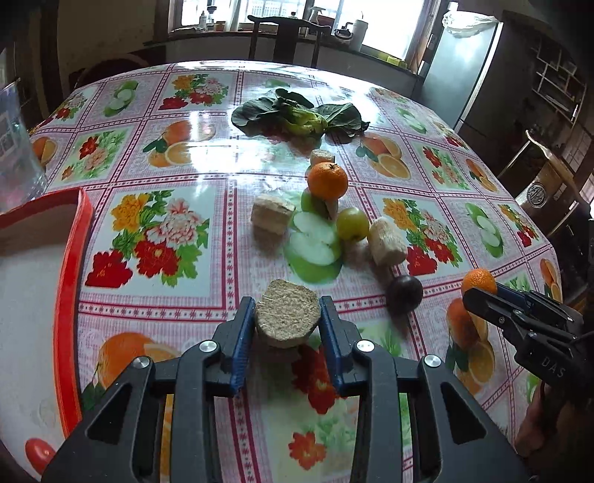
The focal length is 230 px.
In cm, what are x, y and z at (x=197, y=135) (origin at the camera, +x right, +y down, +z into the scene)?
(-9.9, -12.2, 22.4)

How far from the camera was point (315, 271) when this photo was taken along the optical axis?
15.4 centimetres

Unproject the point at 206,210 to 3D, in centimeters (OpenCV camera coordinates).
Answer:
(-6.1, -2.5, 16.8)

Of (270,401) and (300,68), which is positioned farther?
(300,68)

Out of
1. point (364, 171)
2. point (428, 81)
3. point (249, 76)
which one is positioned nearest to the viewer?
point (364, 171)

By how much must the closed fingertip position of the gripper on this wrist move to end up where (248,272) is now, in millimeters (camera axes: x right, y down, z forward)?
(-24, -16, 14)

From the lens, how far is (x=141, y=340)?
105 mm

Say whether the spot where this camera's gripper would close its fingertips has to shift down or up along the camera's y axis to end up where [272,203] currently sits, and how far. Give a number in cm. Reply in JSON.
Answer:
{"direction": "up", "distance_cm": 6.2}

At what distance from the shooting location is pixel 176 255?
0.466ft

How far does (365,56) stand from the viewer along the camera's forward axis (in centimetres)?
106.0

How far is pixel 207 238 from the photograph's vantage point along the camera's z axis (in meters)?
0.154

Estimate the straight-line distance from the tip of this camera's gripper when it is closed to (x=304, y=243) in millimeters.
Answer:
51

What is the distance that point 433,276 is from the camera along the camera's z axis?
0.169m

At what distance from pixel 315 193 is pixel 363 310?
0.335 feet

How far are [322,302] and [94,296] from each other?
0.147m

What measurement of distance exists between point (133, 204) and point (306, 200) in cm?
15.0

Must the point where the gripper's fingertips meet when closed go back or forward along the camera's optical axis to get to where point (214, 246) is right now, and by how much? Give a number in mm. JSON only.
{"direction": "forward", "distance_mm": 21}

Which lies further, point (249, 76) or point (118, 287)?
point (249, 76)

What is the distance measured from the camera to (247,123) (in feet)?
0.791

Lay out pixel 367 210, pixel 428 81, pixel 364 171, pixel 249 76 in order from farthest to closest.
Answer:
pixel 428 81, pixel 249 76, pixel 364 171, pixel 367 210

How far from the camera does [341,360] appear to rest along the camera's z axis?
0.073m

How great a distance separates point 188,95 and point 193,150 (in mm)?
127

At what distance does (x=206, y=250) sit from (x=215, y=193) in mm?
56

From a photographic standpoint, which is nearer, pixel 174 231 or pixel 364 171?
pixel 174 231

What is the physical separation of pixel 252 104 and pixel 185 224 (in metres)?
0.194

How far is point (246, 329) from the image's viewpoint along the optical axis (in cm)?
9.3

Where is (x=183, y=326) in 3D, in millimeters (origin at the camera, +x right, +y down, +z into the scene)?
(-59, 48, 116)
